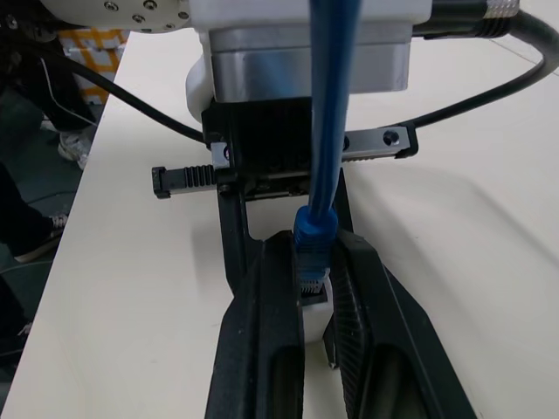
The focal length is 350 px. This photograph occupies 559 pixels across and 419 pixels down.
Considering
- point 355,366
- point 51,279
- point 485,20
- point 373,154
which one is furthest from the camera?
point 51,279

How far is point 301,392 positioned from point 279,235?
35 millimetres

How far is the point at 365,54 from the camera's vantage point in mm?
84

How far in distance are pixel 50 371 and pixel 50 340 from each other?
15 millimetres

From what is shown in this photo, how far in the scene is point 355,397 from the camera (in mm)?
66

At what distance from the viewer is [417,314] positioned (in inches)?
2.59

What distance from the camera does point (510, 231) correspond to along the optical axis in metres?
0.203

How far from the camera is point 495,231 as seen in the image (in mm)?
203

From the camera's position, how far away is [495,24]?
9.7 centimetres

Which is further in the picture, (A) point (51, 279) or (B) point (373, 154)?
(A) point (51, 279)

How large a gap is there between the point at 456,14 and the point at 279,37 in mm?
52

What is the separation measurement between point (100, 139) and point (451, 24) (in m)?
0.255

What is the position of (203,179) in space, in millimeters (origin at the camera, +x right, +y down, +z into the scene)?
(-30, -14, 144)

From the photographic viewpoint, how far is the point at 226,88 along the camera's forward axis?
0.281 feet

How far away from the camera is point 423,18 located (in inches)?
3.24

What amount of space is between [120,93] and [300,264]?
0.136 m

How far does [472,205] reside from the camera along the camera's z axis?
0.217m

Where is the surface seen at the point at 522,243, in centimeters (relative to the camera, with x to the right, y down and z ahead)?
(14.3, 1.8, 19.7)

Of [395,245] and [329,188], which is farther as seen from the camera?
[395,245]

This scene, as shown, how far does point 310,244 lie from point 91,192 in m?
0.200

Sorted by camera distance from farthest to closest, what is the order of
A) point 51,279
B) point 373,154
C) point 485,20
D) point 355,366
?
point 51,279 → point 373,154 → point 485,20 → point 355,366

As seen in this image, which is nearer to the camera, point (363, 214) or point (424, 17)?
point (424, 17)

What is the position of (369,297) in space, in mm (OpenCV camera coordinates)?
(19, 17, 67)
